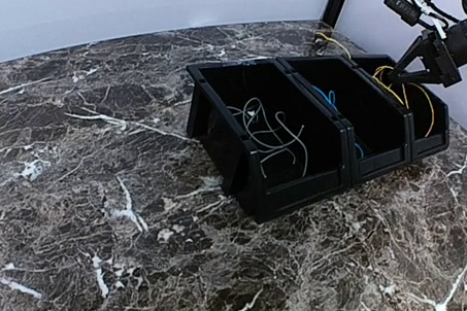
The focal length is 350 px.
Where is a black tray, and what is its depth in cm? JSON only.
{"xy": [271, 189], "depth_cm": 31.7}
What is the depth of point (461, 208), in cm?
43.3
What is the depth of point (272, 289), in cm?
29.5
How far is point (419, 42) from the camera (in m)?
0.424
